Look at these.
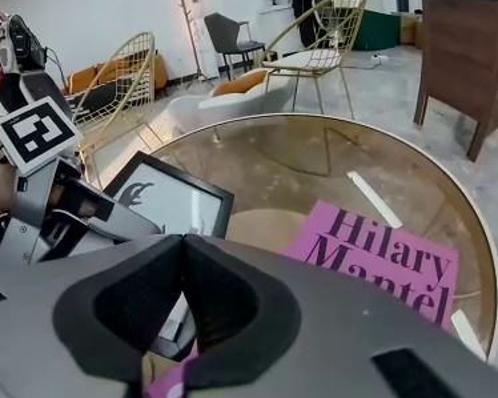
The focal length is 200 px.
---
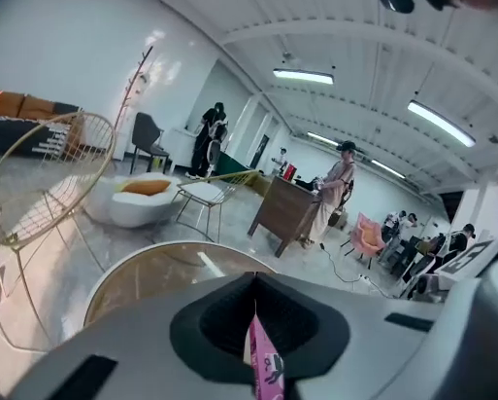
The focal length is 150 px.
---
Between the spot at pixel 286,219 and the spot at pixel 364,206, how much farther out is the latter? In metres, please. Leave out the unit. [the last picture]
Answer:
2.81
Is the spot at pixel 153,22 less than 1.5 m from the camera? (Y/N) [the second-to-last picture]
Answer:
N
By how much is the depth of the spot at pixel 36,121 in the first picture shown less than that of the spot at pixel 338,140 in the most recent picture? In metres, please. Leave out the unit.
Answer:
4.06
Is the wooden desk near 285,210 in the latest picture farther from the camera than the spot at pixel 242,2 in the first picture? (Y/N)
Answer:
N
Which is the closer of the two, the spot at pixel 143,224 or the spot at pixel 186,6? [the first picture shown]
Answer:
spot at pixel 143,224
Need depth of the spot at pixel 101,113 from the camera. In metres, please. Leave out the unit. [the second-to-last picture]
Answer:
2.02
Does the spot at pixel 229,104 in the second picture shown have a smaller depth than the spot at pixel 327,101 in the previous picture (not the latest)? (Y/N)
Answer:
N
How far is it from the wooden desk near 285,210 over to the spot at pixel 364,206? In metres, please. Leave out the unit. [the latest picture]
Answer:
4.57
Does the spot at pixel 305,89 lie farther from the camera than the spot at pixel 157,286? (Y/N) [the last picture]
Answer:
Y
